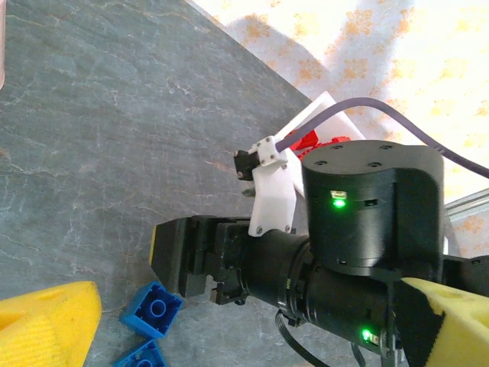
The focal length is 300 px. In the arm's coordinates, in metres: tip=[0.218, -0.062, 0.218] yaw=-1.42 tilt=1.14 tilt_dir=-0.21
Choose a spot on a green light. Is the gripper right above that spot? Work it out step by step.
Green light: pixel (338, 202)
Spot straight below the gripper: (87, 343)
Offset right in the picture: about 0.056 m
Offset up in the picture: about 0.050 m
Picture right, in the arm's axes = (cos(yaw), sin(yaw)) = (cos(-1.42), sin(-1.42)) = (0.150, -0.989)
Picture up, in the arm's axes = (-sin(yaw), cos(yaw)) = (0.989, 0.150)
Move = offset right * picture right + offset up * picture up = 0.056 * (0.150, -0.989) + 0.050 * (0.989, 0.150) = (0.058, -0.048) m
Target = tip + move = (0.218, -0.062) + (0.058, -0.048) = (0.276, -0.110) m
Distance to move = sqrt(0.058^2 + (-0.048)^2) = 0.075 m
Lined up (within 0.02 m)? 0.075 >= 0.02, so no
